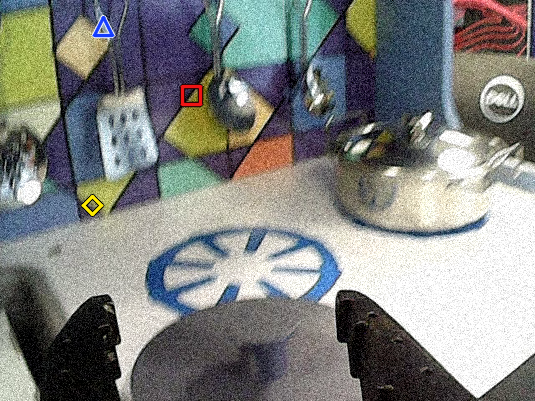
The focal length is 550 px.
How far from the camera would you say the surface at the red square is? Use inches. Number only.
15.2
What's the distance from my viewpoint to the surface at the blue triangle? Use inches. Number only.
13.2
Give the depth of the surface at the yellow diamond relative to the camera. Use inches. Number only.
14.4
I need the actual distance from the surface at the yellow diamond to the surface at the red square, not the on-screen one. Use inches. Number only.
4.0
